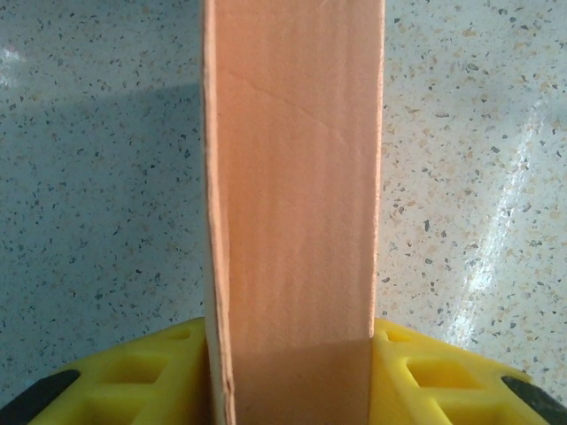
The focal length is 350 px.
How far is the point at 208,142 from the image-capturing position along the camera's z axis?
67 mm

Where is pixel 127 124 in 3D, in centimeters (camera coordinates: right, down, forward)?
(-8.8, -4.9, 19.3)

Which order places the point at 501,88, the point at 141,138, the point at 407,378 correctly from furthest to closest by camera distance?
the point at 141,138 → the point at 501,88 → the point at 407,378

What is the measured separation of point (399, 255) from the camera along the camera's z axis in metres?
0.173

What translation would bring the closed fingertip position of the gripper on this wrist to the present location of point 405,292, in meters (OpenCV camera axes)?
(0.060, 0.006, 0.080)

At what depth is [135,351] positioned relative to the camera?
0.071m

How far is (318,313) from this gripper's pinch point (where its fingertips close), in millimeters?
24

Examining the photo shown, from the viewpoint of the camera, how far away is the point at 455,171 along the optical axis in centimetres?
16.8

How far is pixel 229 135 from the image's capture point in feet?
0.225

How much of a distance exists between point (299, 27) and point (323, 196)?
35 millimetres

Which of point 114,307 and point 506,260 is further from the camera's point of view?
point 114,307

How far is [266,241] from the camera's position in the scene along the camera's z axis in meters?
0.071

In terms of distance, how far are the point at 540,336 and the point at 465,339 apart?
0.034 m

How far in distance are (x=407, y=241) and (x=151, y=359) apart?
0.448ft

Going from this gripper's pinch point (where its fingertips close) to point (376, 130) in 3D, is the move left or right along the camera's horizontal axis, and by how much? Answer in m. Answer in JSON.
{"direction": "right", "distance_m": 0.018}

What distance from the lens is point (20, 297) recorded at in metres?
0.206

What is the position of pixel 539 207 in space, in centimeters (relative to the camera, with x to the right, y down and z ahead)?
(12.2, -0.2, 16.3)

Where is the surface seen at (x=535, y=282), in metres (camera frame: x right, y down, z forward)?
(0.121, 0.034, 0.164)

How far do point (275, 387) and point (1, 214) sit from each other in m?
0.217

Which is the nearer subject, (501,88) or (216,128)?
(216,128)

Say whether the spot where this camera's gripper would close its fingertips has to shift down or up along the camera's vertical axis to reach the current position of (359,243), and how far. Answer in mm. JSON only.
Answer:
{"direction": "up", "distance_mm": 27}

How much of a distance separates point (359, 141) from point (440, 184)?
0.115m

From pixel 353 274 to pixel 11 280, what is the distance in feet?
0.739

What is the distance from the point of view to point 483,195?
167mm

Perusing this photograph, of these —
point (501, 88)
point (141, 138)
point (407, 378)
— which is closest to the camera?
point (407, 378)

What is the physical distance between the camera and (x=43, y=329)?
20.4 cm

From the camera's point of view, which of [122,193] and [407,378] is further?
[122,193]
